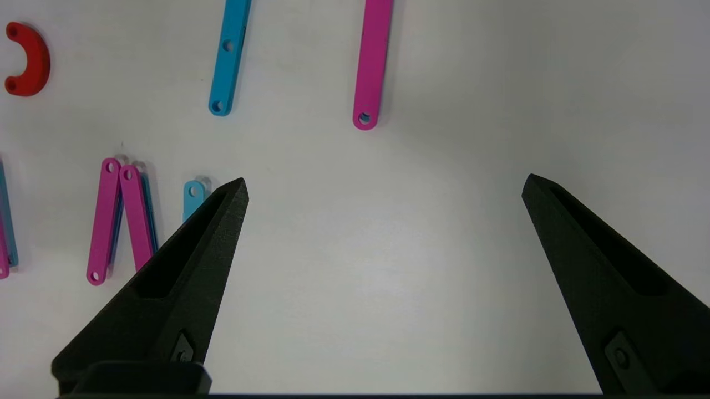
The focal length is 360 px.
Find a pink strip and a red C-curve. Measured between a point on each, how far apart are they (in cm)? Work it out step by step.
Pink strip: at (109, 189), depth ≈ 33.7 cm
Red C-curve: at (23, 85), depth ≈ 34.7 cm
Gap in the image plane ≈ 13.6 cm
Depth gap = 34.7 − 33.7 = 1.0 cm
Total distance = √(gap in the image plane² + depth gap²) = √(13.6² + 1.0²) = 13.6 cm
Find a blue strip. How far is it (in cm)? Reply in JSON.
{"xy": [235, 18], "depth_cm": 29.3}
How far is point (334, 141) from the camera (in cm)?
29.6
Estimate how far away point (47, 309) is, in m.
0.39
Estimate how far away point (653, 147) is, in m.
0.25
